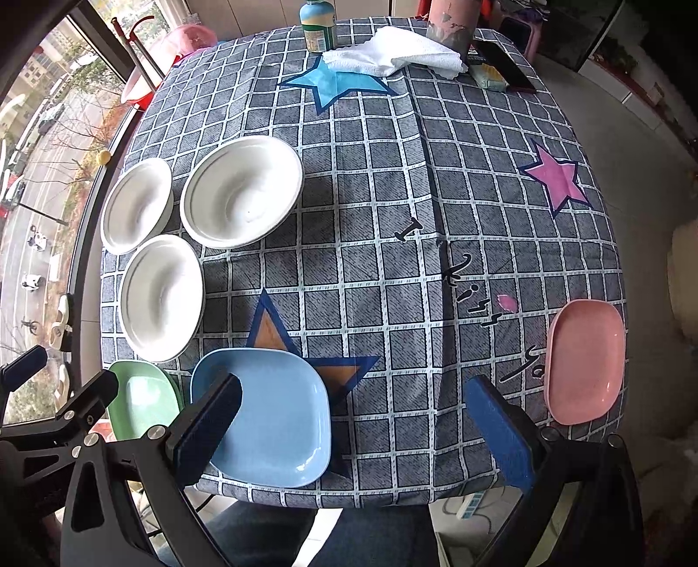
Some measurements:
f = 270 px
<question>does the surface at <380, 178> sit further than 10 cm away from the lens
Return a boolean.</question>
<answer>true</answer>
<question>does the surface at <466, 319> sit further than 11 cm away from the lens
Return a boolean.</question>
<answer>true</answer>
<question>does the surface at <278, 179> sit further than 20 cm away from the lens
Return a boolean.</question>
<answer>true</answer>
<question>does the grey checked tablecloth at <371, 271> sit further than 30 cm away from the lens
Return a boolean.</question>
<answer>false</answer>
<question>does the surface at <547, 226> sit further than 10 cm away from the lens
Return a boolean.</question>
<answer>true</answer>
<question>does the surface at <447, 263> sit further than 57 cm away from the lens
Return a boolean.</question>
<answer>false</answer>
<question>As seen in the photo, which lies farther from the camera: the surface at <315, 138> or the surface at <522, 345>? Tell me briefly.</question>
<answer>The surface at <315, 138> sits farther back.</answer>
